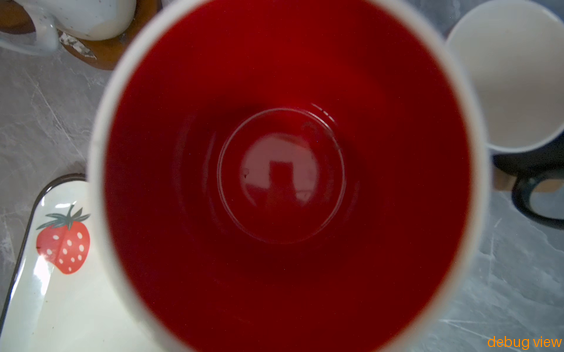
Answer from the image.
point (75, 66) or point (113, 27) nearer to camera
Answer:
Point (113, 27)
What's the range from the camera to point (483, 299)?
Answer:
Around 21 cm
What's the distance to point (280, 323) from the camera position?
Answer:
Around 6 cm
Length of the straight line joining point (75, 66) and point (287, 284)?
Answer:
Around 30 cm
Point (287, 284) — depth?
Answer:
Around 8 cm
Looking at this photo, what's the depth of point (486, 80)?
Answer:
Around 16 cm
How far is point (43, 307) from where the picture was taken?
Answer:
Around 20 cm
